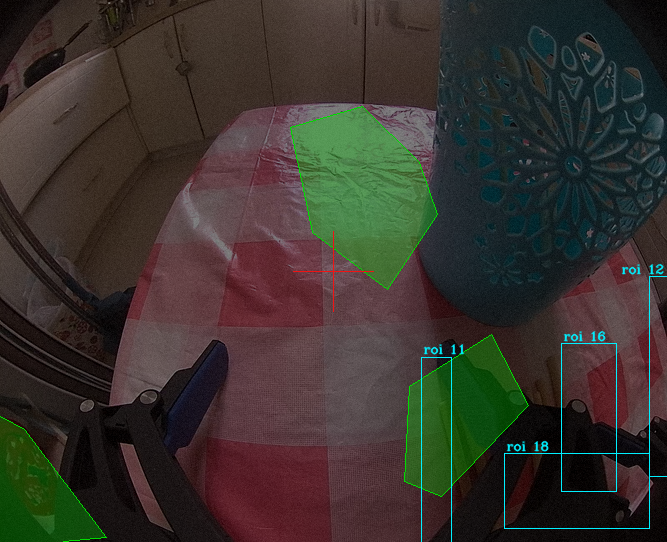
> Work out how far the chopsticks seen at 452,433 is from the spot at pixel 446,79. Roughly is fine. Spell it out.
Six inches
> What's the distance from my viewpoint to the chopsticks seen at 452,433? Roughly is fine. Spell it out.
Three inches
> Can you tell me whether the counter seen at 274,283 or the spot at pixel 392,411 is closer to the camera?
The spot at pixel 392,411
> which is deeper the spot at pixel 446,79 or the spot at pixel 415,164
The spot at pixel 415,164
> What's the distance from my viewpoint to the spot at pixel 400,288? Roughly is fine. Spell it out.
Five inches
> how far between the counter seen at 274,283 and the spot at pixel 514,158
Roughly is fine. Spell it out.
Five inches
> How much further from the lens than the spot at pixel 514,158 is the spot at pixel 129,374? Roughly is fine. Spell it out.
Two inches
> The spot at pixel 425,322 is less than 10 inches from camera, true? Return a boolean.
True
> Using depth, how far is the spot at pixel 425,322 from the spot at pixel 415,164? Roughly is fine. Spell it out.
Six inches
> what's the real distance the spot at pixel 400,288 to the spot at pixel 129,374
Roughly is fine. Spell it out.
Six inches
